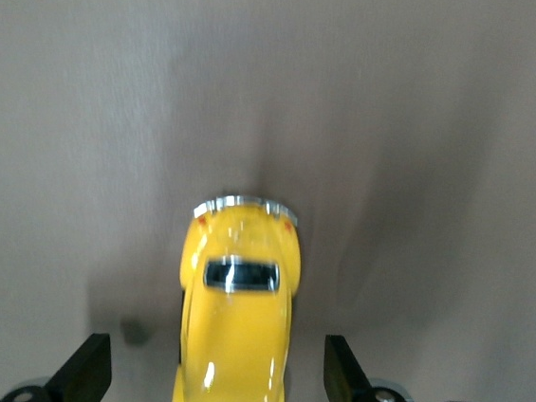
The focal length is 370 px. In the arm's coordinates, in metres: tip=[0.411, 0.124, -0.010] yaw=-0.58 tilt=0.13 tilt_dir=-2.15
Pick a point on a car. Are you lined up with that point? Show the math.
Car: pixel (235, 323)
Where the gripper would land: (218, 343)
Gap right in the image ≈ 0.009 m
Gap up in the image ≈ 0.028 m
Image right, in the arm's axes = (cos(yaw), sin(yaw)) = (cos(-0.58), sin(-0.58)) = (0.836, -0.548)
Image up, in the arm's axes = (-sin(yaw), cos(yaw)) = (0.548, 0.836)
Move = gap right · image right + gap up · image up = 0.009 · (0.836, -0.548) + 0.028 · (0.548, 0.836) = (0.023, 0.018) m
Target = tip + move = (0.411, 0.124) + (0.023, 0.018) = (0.434, 0.142) m
Distance to move = √(0.023² + 0.018²) = 0.029 m
Lined up (within 0.02 m)? 0.029 ≥ 0.02, so no
